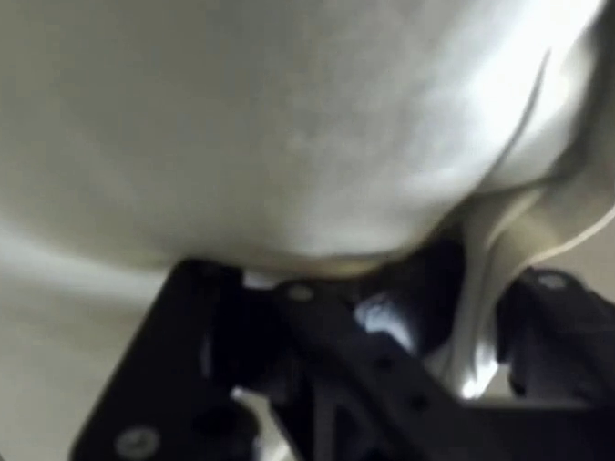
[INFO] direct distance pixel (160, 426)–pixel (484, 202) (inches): 3
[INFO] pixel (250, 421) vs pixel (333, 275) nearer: pixel (250, 421)
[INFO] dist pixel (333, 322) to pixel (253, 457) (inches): 1
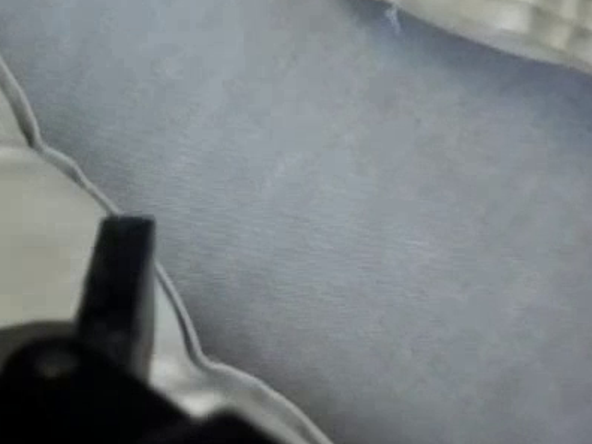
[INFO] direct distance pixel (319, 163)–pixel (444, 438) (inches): 4
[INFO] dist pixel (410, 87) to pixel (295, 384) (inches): 4
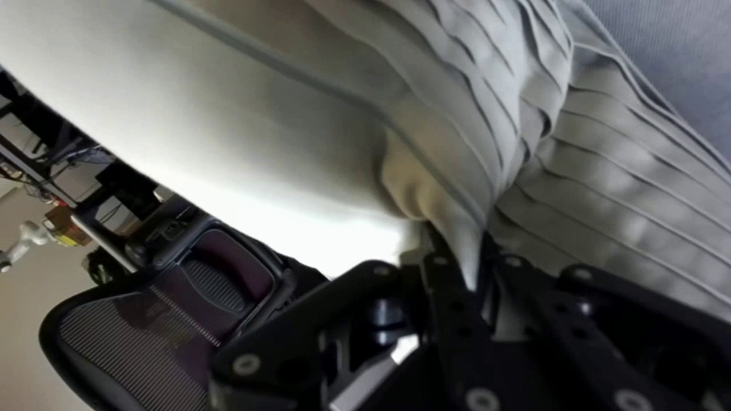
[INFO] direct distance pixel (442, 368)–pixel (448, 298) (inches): 1
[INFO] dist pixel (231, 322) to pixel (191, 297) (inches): 6
